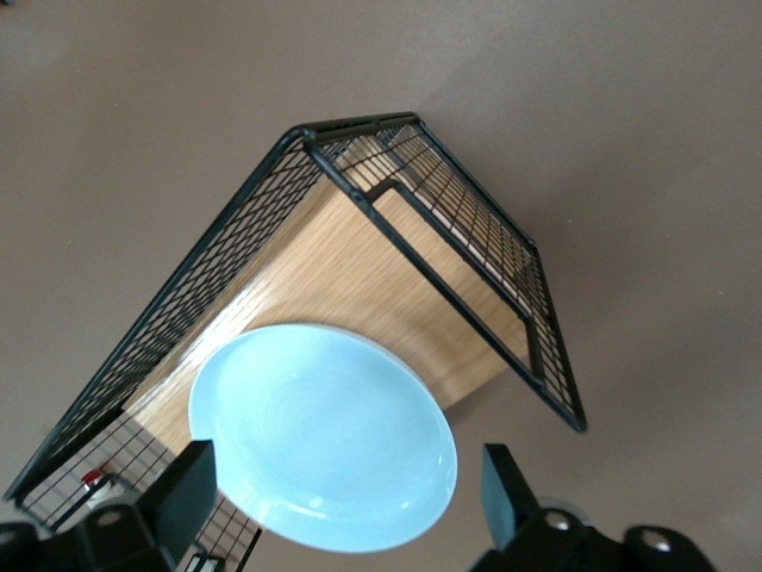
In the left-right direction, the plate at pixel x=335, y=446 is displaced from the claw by 2.1 centimetres to the left.
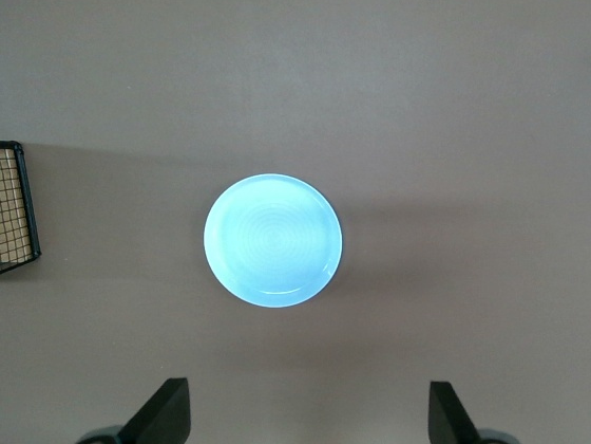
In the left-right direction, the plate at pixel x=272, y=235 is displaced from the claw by 7.8 centimetres to the left.
